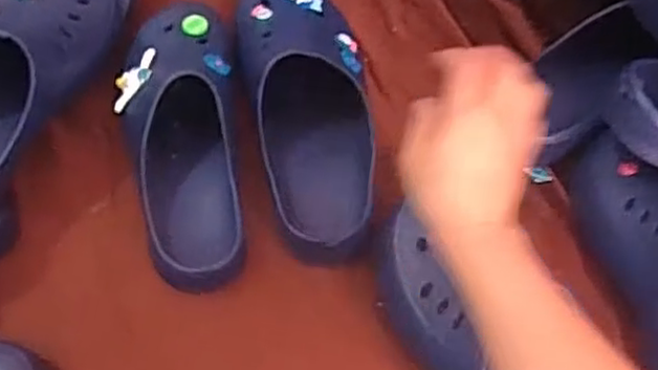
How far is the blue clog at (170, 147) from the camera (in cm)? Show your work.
Edges: (169, 6), (189, 291)
Physical size ≈ 26.2 cm
Size in the image = √((189 - 169)² + (291 - 6)²) = 286 px
Focal length ≈ 730 px
Depth = focal length · physical size / size in the image = 730 · 26.2 / 286 = 66.9 cm
